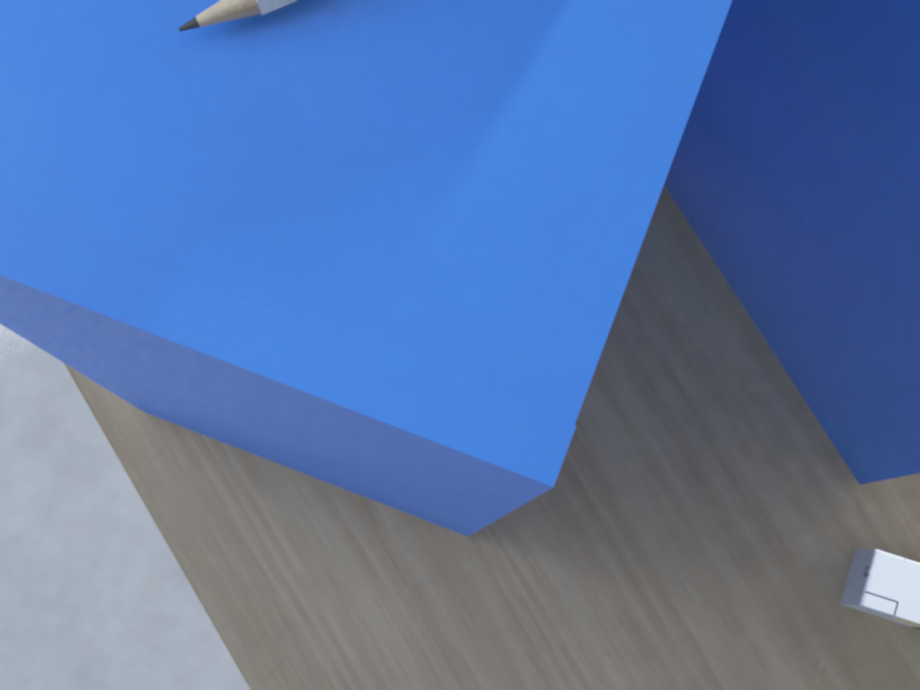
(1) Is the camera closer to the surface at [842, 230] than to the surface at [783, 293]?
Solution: Yes
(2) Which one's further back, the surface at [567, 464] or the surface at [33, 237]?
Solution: surface at [567, 464]
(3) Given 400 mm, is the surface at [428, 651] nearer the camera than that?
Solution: No
